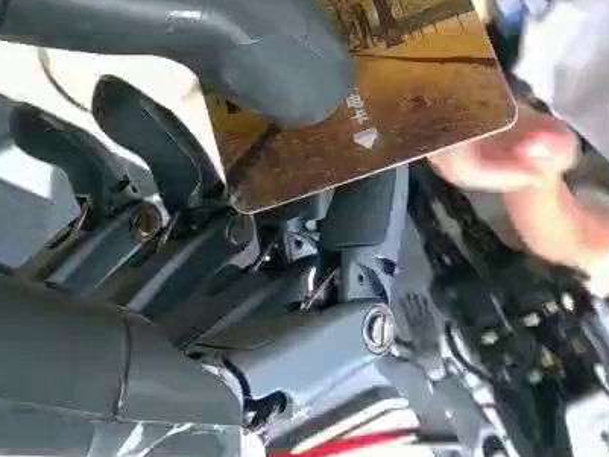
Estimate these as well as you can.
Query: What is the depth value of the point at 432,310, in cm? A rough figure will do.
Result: 206 centimetres
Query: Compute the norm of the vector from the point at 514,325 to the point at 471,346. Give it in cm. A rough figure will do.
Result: 15 centimetres
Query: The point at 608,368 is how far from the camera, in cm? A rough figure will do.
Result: 201 centimetres
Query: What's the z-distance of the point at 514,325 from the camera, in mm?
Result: 2017 millimetres
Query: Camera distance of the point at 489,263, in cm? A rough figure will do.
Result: 216 centimetres
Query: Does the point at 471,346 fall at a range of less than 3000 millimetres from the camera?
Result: Yep
